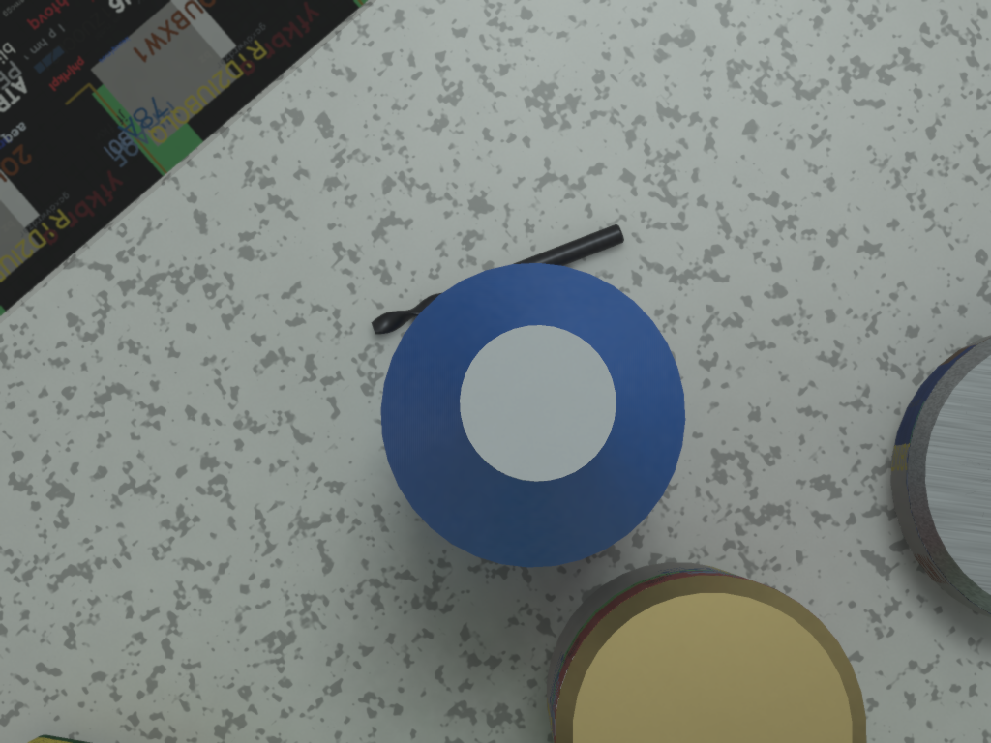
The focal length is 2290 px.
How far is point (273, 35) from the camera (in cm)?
159.9
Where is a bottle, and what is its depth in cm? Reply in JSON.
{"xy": [532, 415], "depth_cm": 43.9}
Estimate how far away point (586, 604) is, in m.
0.626
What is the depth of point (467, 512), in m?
0.487
